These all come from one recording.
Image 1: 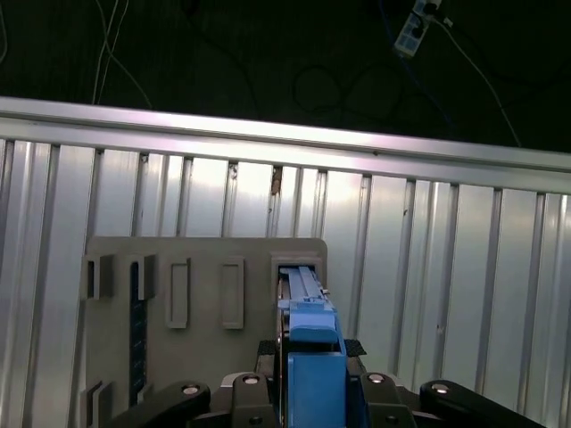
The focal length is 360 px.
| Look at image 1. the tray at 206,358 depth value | 0.301 metres |
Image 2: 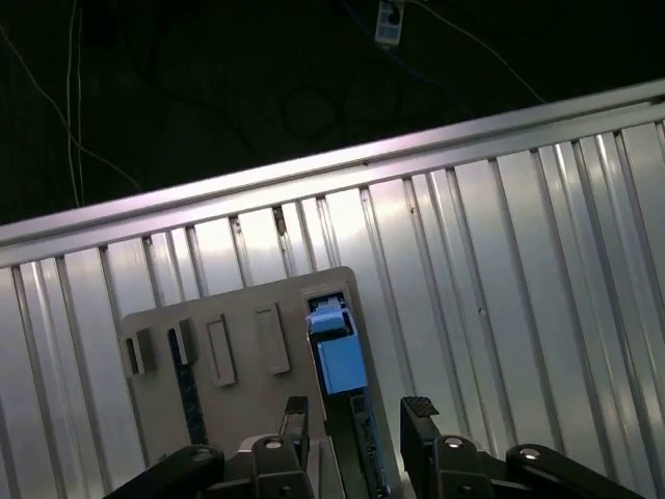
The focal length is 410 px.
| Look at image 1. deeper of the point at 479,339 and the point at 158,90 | the point at 158,90 |
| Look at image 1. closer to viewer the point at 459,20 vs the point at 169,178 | the point at 169,178 |
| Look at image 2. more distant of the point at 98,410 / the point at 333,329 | the point at 98,410 |
